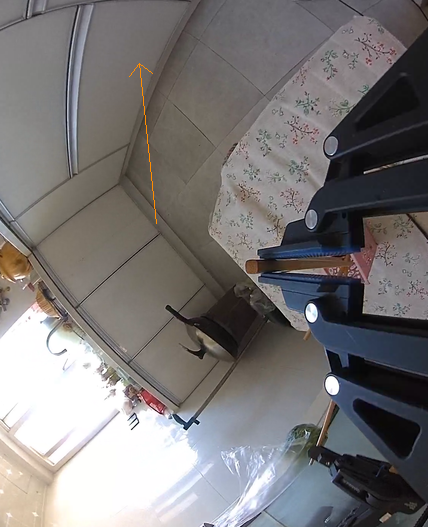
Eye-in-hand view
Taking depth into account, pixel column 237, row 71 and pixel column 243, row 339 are 45 inches apart.
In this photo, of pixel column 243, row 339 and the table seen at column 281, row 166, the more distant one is pixel column 243, row 339.
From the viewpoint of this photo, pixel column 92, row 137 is 27 inches away.
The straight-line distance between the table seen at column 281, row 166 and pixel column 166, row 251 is 41 inches.
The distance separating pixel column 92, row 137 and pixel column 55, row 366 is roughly 66 inches.
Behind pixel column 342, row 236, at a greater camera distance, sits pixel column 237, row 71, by 18 inches.
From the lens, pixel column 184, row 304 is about 53 inches away.
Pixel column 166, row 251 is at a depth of 54 inches.
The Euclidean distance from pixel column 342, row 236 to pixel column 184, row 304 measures 52 inches.
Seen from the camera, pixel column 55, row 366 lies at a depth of 55 inches.
